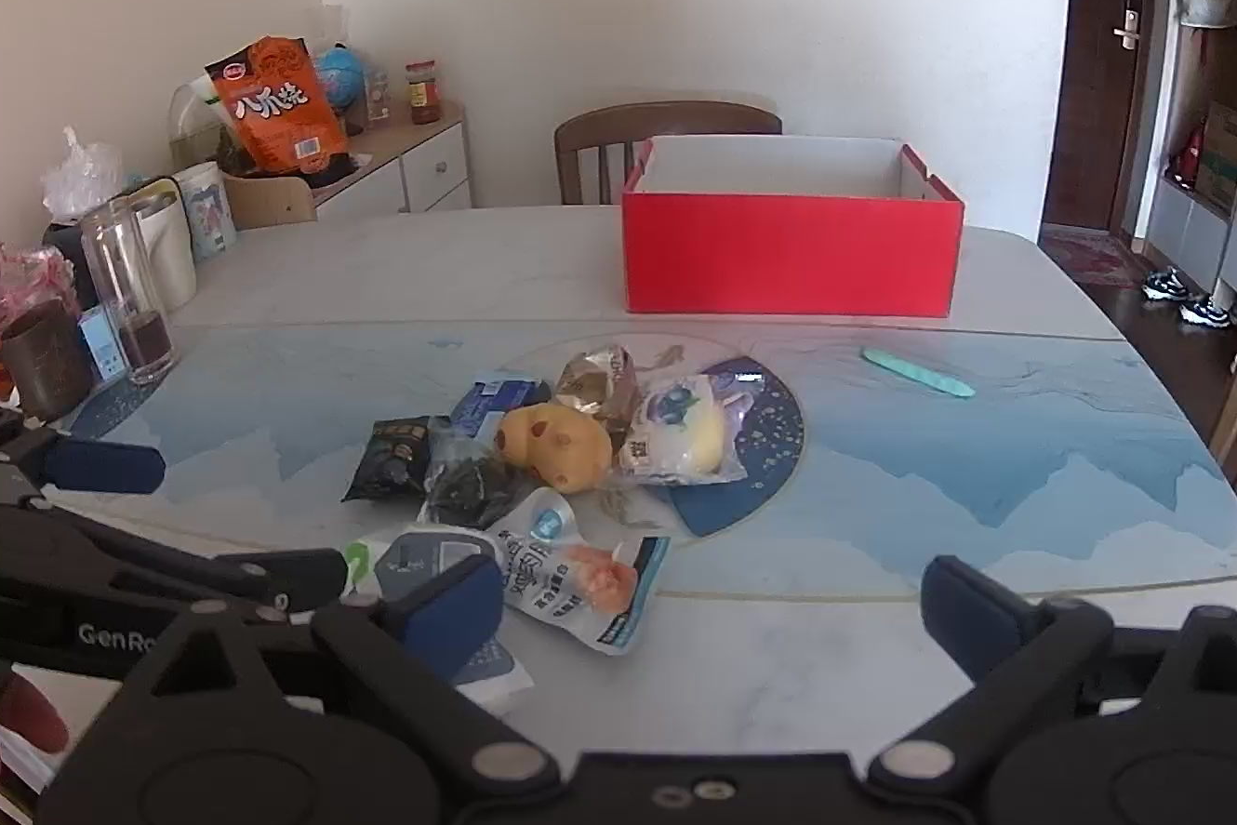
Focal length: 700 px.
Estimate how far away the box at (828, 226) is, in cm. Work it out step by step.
Actual size ≈ 27.9 cm
Endpoints: (622, 223), (961, 228)
Apparent size = √((961 − 622)² + (228 − 223)²) = 339 px
Depth = focal length × actual size / apparent size = 700 × 27.9 / 339 = 57.6 cm
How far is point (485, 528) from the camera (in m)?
0.357
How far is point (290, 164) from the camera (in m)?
0.877
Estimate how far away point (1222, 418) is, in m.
0.825
